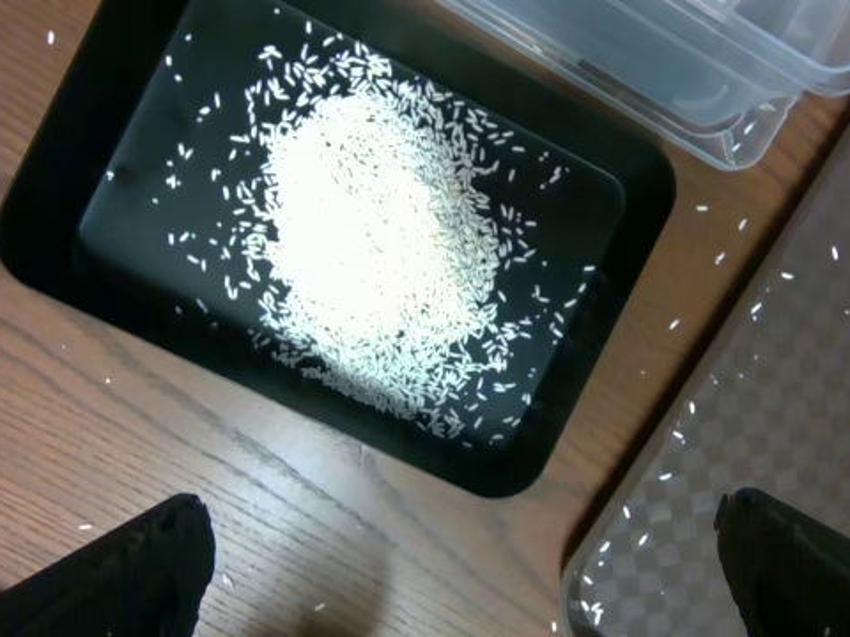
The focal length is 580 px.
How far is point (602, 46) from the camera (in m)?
0.28
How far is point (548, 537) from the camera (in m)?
0.32
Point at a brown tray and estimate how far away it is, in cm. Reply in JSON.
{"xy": [824, 416], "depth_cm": 32.0}
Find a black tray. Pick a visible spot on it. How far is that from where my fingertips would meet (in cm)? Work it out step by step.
Where the fingertips would meet: pixel (455, 523), depth ~ 9.5 cm
Black tray: pixel (80, 223), depth ~ 28.6 cm
Ahead = object depth - fingertip depth = 28.6 - 9.5 = 19.1 cm
Right of the fingertips ~ -19.0 cm
Down from the fingertips ~ -8.2 cm
Straight-line distance = sqrt(ahead**2 + right**2 + down**2) = sqrt(19.1**2 + (-19.0)**2 + (-8.2)**2) = 28.2 cm
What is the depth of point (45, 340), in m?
0.29
